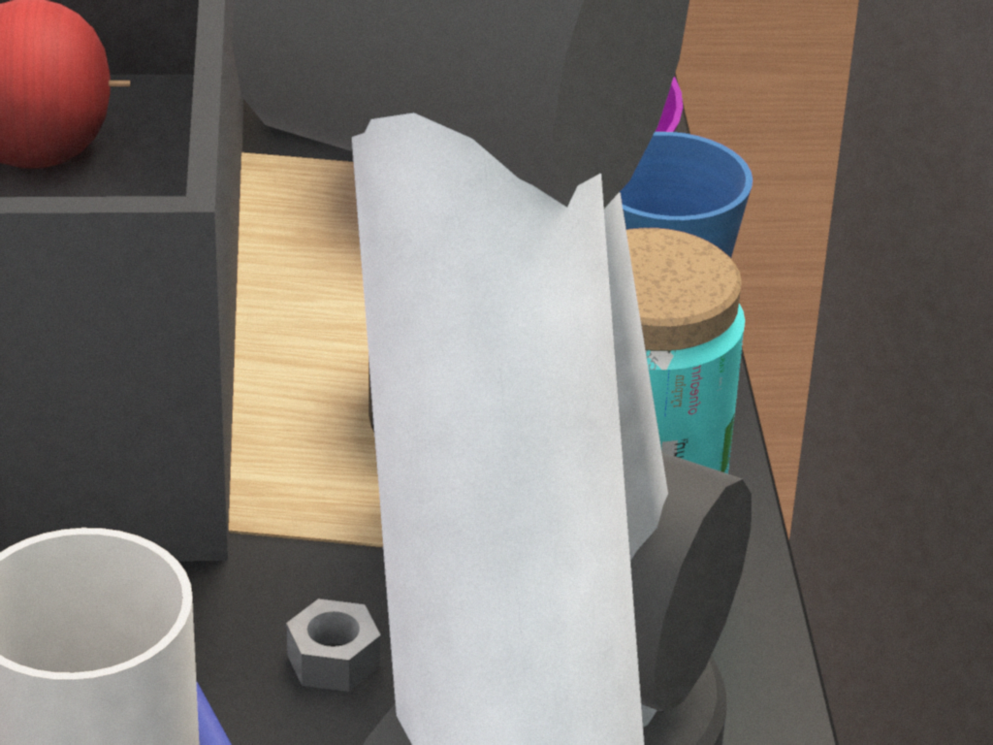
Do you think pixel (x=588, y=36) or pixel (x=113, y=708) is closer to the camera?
Pixel (x=588, y=36)

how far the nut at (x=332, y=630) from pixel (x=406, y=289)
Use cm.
37.9cm

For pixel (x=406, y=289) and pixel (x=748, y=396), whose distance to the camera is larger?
Pixel (x=748, y=396)

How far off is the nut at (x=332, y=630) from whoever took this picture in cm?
103.0cm

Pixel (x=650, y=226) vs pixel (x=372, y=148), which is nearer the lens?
Pixel (x=372, y=148)

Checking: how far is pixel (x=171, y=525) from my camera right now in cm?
105.9cm

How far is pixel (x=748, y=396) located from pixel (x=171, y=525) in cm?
27.5cm

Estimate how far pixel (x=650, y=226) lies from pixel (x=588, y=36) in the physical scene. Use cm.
50.5cm

